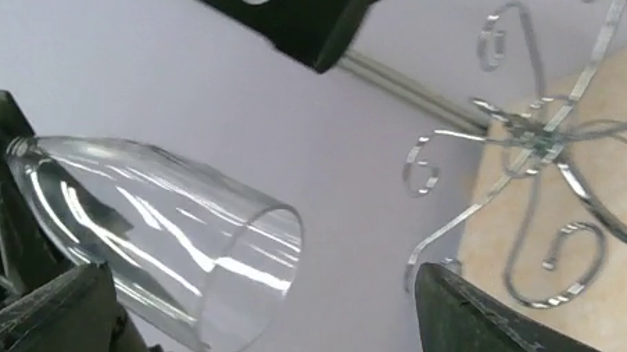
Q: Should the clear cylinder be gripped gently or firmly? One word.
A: Gently
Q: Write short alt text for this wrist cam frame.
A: A tilted view of a clear open-ended cylinder near a shiny metal rack with curled arms.
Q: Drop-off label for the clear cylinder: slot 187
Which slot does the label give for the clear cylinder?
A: Slot 187
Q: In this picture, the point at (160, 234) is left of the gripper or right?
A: left
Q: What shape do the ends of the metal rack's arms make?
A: Curled spirals
